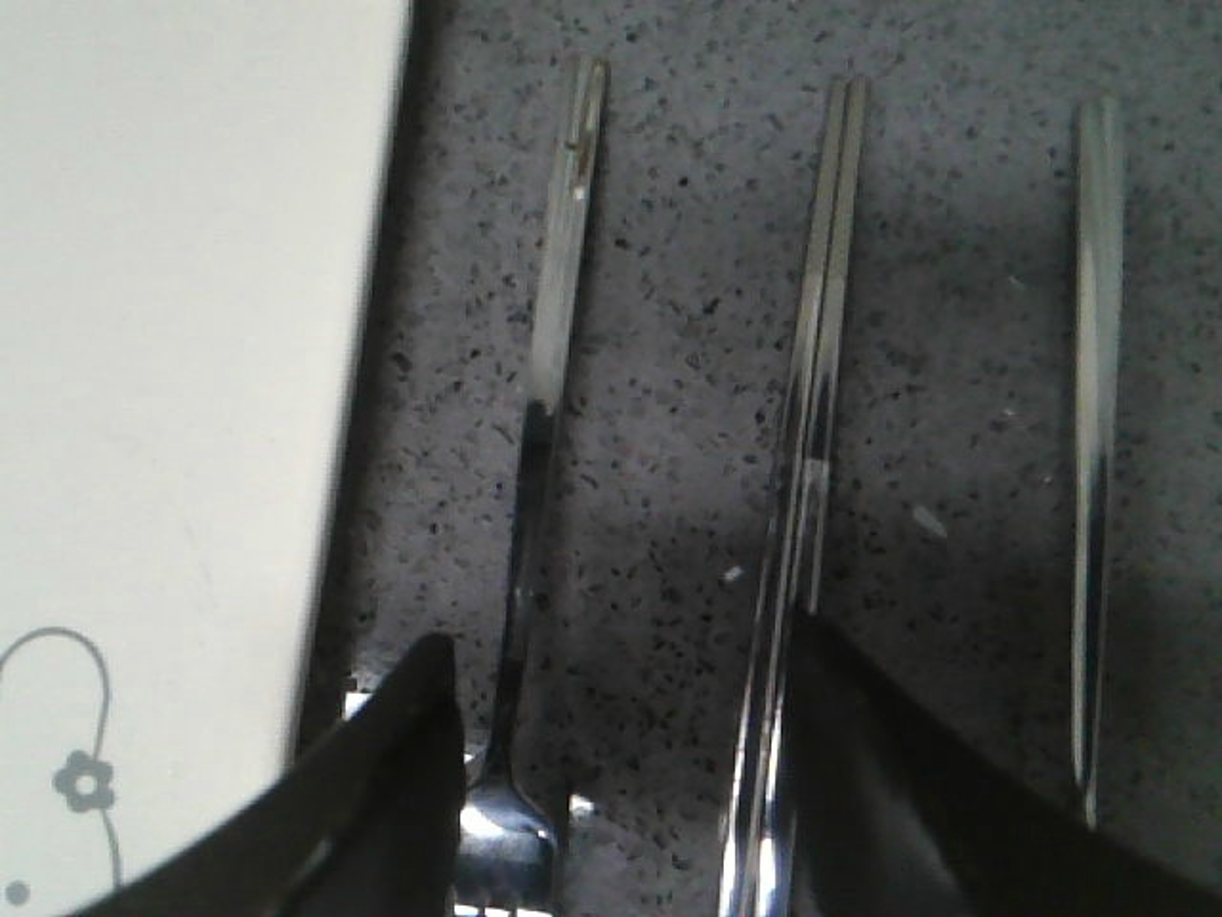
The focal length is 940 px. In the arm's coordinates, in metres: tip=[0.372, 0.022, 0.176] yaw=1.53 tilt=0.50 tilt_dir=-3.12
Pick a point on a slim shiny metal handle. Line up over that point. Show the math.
Slim shiny metal handle: pixel (587, 77)
Spot straight below the gripper: (637, 653)
Gap right in the image ≈ -0.008 m
Gap up in the image ≈ 0.113 m
Image right, in the arm's axes = (cos(yaw), sin(yaw)) = (cos(1.53), sin(1.53)) = (0.041, 0.999)
Image up, in the arm's axes = (-sin(yaw), cos(yaw)) = (-0.999, 0.041)
Move = gap right × image right + gap up × image up = -0.008 × (0.041, 0.999) + 0.113 × (-0.999, 0.041) = (-0.113, -0.003) m
Target = tip + move = (0.372, 0.022) + (-0.113, -0.003) = (0.259, 0.019) m
Distance to move = √((-0.113)² + (-0.003)²) = 0.113 m
Lined up to begin with (within 0.02 m)? 0.113 ≥ 0.02, so no
